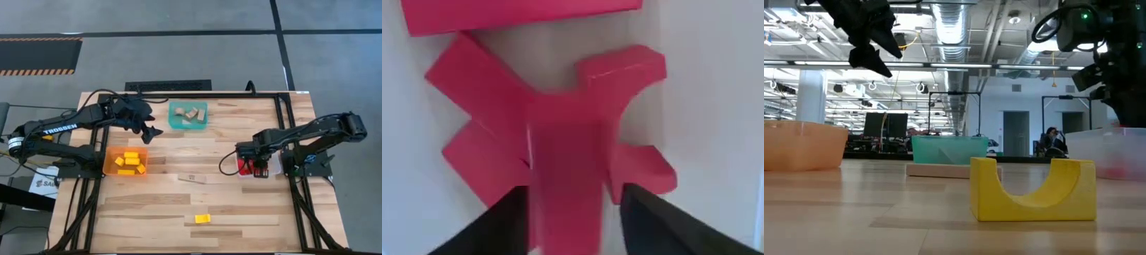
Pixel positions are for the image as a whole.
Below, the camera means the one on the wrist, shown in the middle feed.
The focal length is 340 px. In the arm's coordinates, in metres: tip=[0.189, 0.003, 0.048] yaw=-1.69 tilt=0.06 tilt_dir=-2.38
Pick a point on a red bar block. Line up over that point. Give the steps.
Red bar block: pixel (567, 192)
Where the gripper would land: (571, 195)
Gap right in the image ≈ -0.001 m
Gap up in the image ≈ 0.001 m
Image right, in the arm's axes = (cos(yaw), sin(yaw)) = (cos(-1.69), sin(-1.69)) = (-0.119, -0.993)
Image up, in the arm's axes = (-sin(yaw), cos(yaw)) = (0.993, -0.119)
Move = gap right × image right + gap up × image up = -0.001 × (-0.119, -0.993) + 0.001 × (0.993, -0.119) = (0.001, 0.001) m
Target = tip + move = (0.189, 0.003) + (0.001, 0.001) = (0.190, 0.004) m
Length of the move = √(0.001² + 0.001²) = 0.001 m
Lined up already (within 0.02 m)? 0.001 < 0.02, so yes
